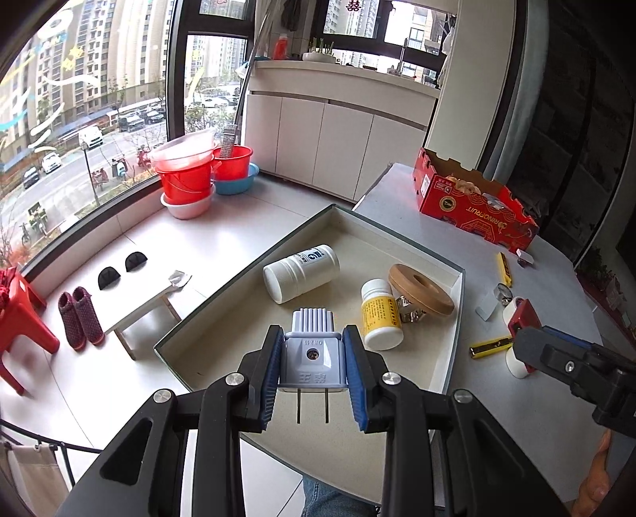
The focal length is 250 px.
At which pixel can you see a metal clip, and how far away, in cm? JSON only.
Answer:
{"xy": [409, 312], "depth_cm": 23.8}

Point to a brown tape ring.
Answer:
(421, 290)

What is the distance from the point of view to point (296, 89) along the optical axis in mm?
1121

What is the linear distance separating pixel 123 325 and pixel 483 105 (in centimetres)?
160.6

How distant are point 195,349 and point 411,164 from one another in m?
1.276

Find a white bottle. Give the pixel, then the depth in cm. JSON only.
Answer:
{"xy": [300, 273], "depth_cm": 22.6}

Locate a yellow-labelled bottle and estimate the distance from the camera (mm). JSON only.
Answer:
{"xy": [379, 314], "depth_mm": 203}

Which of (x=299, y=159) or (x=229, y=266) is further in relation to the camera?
(x=299, y=159)

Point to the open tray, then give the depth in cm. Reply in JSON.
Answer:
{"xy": [457, 318], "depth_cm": 21.9}

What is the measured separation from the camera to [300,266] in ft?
0.743

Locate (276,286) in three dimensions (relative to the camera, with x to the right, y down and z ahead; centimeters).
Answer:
(-3.2, 1.3, 21.9)

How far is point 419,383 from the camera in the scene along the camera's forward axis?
193mm

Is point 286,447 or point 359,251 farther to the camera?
point 359,251

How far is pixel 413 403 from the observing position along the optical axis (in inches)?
2.55

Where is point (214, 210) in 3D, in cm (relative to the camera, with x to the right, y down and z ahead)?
(-55.5, -34.9, 128.4)

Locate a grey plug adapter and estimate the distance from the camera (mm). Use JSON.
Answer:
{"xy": [313, 356], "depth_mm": 106}

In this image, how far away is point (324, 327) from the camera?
116 mm

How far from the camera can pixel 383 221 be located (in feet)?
1.287

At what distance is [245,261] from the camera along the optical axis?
1.042m

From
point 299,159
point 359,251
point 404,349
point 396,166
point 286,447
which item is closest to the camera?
point 286,447

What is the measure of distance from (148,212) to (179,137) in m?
0.469

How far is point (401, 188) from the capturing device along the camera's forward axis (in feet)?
1.698

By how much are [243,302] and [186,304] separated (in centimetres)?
73.5
